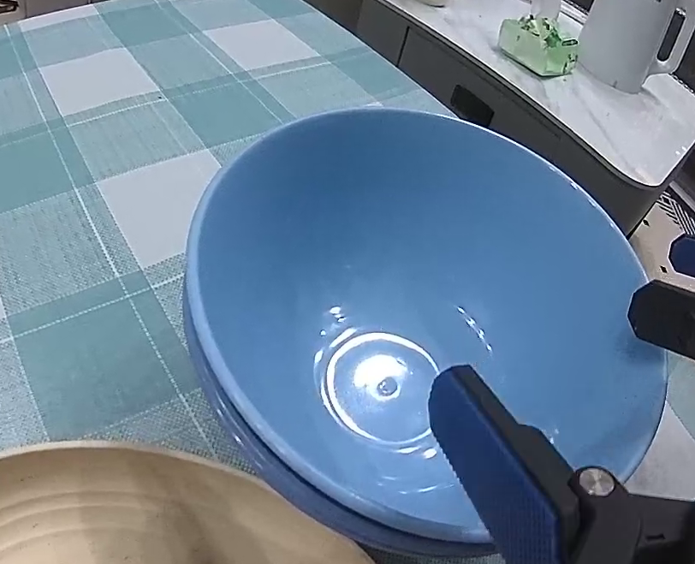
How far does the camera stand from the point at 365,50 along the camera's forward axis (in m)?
0.446

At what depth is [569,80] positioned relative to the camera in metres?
0.742

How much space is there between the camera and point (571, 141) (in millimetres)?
642

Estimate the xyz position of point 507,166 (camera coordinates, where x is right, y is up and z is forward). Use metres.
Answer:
(0.071, 0.047, 0.217)

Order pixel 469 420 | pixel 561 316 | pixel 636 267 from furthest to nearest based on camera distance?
pixel 561 316 > pixel 636 267 > pixel 469 420

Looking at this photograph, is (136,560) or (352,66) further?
(352,66)

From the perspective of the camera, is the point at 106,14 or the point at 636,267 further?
the point at 106,14

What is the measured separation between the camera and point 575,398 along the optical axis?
0.608 ft

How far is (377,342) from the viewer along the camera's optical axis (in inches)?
9.02

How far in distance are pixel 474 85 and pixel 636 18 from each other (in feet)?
1.094

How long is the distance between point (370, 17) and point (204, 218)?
789 mm

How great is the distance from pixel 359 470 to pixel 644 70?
0.891m

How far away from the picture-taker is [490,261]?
0.229m

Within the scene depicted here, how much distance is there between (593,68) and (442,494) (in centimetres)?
84.5

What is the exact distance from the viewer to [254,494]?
6.49 inches

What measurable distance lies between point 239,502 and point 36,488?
0.230 ft

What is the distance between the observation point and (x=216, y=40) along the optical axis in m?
0.407

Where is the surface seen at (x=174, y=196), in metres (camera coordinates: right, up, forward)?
(-0.100, 0.049, 0.289)

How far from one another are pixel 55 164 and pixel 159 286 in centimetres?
11.5

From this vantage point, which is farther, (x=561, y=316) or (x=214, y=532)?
(x=561, y=316)

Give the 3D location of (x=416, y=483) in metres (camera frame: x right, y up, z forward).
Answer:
(0.029, -0.076, 0.190)

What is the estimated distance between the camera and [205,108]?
34.5 centimetres

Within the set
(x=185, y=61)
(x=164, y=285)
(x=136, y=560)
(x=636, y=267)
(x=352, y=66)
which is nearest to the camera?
(x=136, y=560)
